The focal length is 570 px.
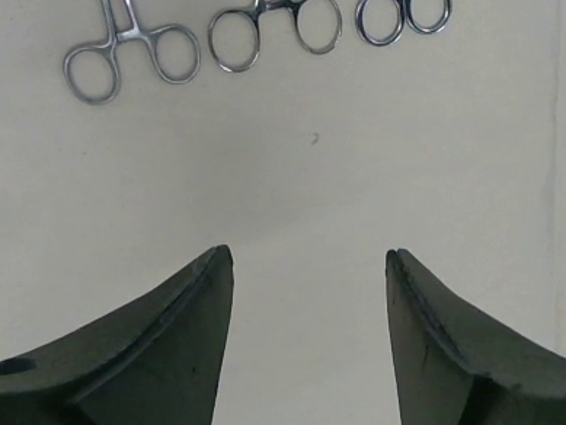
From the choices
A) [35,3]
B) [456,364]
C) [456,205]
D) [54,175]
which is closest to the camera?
[456,364]

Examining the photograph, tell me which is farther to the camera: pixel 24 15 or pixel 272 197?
pixel 272 197

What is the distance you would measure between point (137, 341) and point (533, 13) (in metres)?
0.29

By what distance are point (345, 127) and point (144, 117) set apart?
0.323ft

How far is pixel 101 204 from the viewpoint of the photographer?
0.27 metres

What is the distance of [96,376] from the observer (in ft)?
0.24

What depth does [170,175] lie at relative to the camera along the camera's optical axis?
27.3 cm

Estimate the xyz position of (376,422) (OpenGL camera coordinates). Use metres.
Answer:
(0.061, -0.137, -0.375)

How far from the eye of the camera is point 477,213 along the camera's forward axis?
33.5 cm

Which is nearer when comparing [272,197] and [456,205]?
[272,197]

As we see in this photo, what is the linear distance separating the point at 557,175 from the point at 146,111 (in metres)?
0.25

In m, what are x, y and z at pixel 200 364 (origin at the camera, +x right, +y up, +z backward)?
(-0.016, -0.030, -0.116)

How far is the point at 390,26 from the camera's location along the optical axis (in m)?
0.28

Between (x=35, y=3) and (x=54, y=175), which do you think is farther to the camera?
(x=54, y=175)

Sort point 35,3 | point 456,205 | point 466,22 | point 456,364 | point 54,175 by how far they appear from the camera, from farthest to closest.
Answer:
point 456,205 → point 466,22 → point 54,175 → point 35,3 → point 456,364

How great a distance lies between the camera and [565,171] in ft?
1.13

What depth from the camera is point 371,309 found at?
33.8 centimetres

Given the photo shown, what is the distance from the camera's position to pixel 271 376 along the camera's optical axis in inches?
13.17

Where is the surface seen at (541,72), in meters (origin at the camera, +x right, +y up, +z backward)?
(0.148, 0.080, -0.312)

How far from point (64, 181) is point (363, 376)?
20.9cm

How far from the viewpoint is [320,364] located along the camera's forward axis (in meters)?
0.34

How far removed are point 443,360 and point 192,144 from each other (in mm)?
209

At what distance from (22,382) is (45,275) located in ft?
0.72
